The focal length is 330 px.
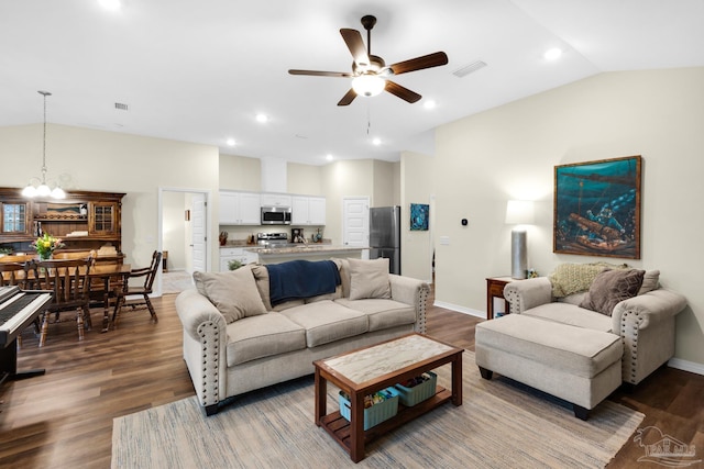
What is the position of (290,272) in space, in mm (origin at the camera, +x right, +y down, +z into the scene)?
(-622, 392, 3381)

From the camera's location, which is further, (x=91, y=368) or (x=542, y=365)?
(x=91, y=368)

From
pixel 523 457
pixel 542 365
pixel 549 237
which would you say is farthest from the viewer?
pixel 549 237

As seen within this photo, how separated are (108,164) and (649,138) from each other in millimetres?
7314

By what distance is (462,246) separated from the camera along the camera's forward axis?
4.91m

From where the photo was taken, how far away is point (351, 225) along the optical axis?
788 centimetres

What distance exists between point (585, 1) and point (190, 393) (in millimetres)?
3987

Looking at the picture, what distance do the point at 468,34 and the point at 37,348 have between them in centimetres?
512

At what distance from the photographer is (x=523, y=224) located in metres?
4.02

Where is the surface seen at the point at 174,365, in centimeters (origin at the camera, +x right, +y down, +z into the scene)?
(-165, 121, 308)

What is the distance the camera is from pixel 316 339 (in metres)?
2.66

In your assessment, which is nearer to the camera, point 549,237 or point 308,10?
point 308,10

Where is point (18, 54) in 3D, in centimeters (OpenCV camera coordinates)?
(-312, -169, 311)

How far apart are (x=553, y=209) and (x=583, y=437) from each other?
2550 millimetres

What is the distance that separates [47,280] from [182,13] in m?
3.10

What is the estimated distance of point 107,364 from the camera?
3080 millimetres

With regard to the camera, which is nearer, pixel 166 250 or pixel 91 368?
pixel 91 368

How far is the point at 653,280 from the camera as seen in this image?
2988 millimetres

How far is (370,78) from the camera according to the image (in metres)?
2.53

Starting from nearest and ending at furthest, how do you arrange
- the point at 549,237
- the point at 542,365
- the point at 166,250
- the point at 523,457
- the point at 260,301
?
the point at 523,457 < the point at 542,365 < the point at 260,301 < the point at 549,237 < the point at 166,250

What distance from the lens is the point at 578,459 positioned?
1.82m

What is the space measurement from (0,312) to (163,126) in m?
3.86

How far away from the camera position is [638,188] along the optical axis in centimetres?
318
